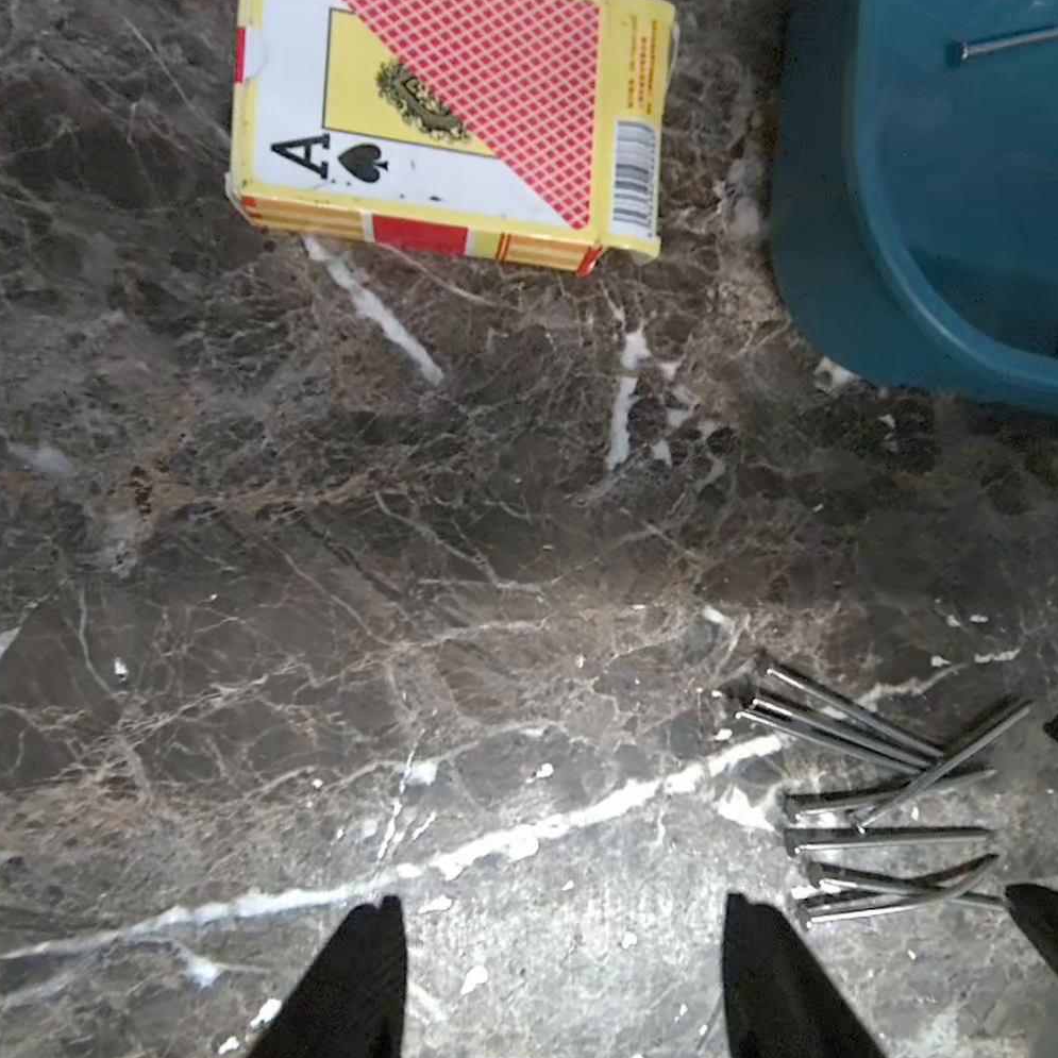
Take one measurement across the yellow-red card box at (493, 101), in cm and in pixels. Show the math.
Actual span: about 10.6 cm
Edge pixels: (234, 66), (661, 125)
Apparent span = sqrt((661 - 234)^2 + (125 - 66)^2) = 431 px
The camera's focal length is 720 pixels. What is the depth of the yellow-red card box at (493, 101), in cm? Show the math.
Distance from the camera = focal length * actual span / apparent span = 720 * 10.6 / 431 = 17.7 cm
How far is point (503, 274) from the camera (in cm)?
20.3
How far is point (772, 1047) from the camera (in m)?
0.074
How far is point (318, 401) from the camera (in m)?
0.192
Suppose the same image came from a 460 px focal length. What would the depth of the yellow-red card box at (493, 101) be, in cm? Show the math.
Distance from the camera = focal length * actual span / apparent span = 460 * 10.6 / 431 = 11.3 cm
